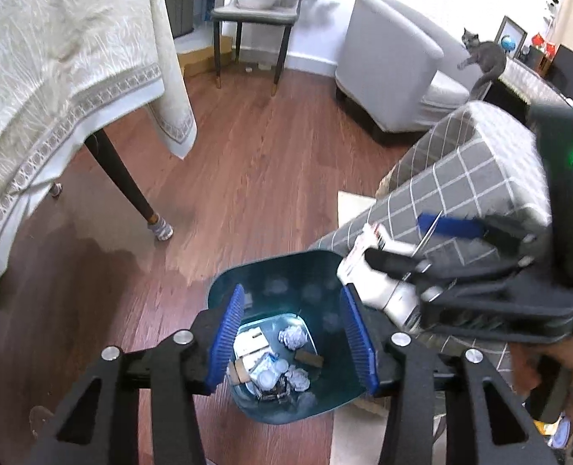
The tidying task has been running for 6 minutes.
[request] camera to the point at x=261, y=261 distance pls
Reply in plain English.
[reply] Measured from the camera, the point at x=261, y=261 is 36.0 centimeters away.
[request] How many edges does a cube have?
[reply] A cube has twelve edges.
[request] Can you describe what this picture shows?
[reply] A room with a reddish-brown wooden floor is seen from above, with black and blue gripper parts in the foreground, an open container holding small items, and cloth-covered furniture around it.
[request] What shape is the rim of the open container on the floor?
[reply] Roughly oval
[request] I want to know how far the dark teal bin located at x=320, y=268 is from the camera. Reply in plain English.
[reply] The dark teal bin located at x=320, y=268 lies at roughly 42.1 centimeters from the camera.
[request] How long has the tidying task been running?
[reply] It has been running for 6 minutes.
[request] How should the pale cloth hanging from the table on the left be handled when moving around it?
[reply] Avoid snagging or pulling its hanging edge, so that nothing on the table gets dragged off.
